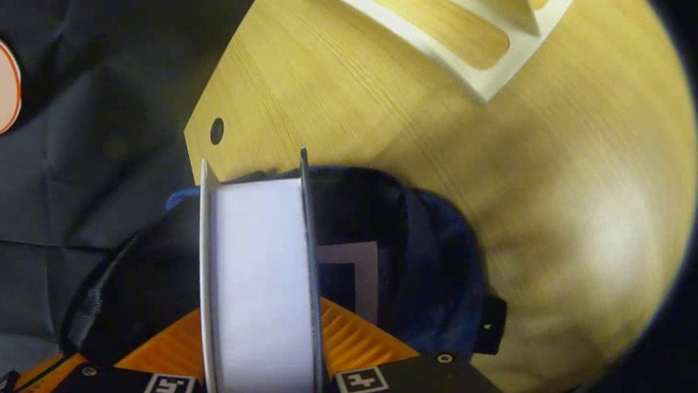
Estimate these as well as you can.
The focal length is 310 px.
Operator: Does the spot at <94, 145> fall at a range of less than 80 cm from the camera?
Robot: yep
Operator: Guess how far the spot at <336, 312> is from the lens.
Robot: 12.5 cm
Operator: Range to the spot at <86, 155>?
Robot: 42.0 cm
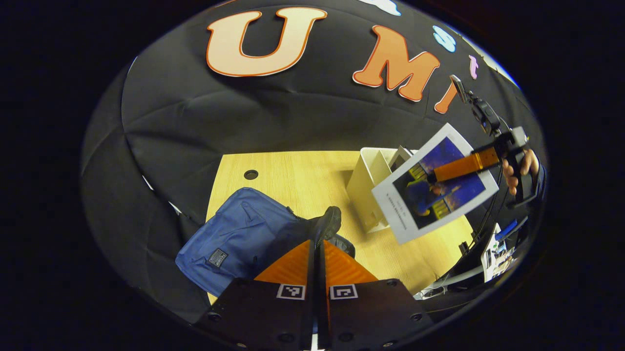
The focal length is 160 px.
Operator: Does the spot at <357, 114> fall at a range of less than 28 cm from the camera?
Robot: nope
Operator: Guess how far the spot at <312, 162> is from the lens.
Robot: 67.4 cm
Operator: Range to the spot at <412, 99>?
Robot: 48.2 cm
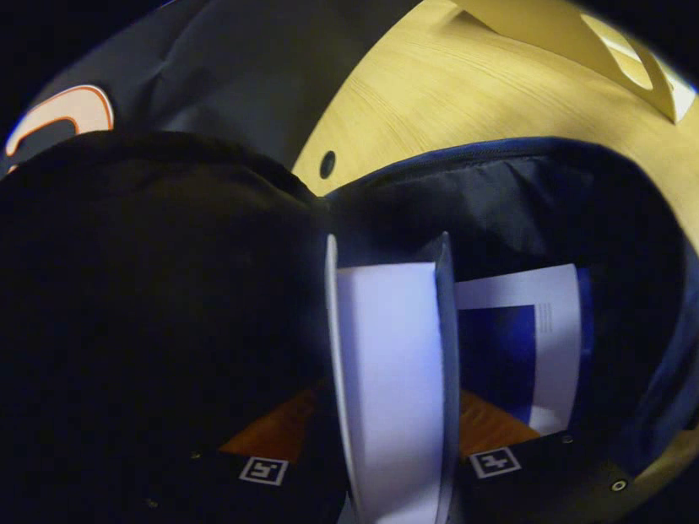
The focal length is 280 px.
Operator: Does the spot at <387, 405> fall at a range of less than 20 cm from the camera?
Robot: yep
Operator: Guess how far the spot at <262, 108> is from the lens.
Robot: 40.2 cm
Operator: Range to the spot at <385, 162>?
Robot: 30.5 cm
